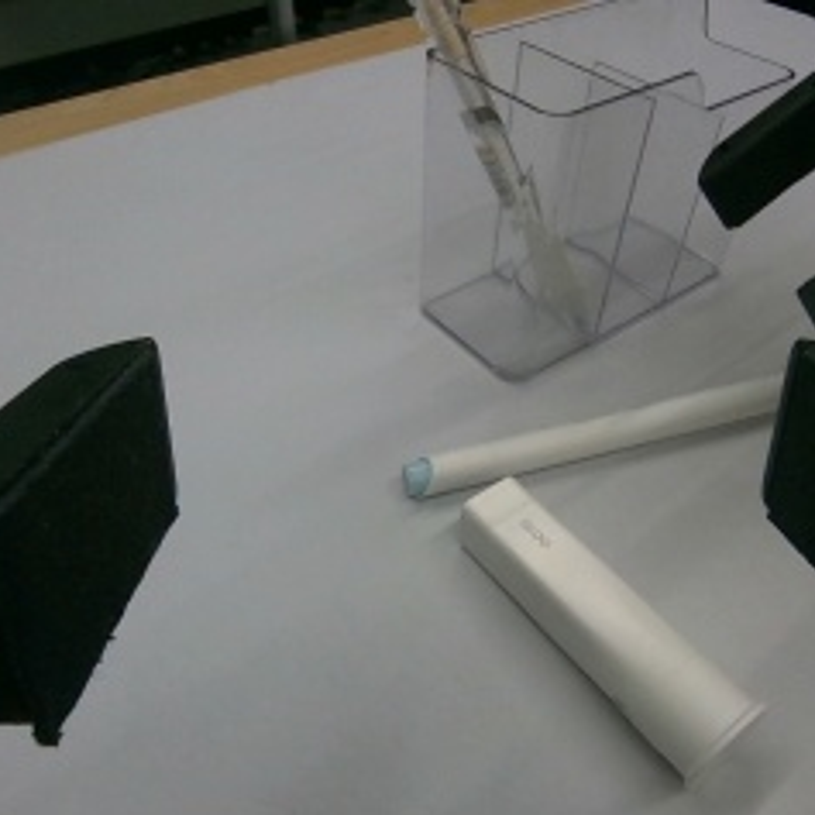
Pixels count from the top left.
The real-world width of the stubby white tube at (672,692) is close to 1 inch.
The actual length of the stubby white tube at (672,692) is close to 3 inches.
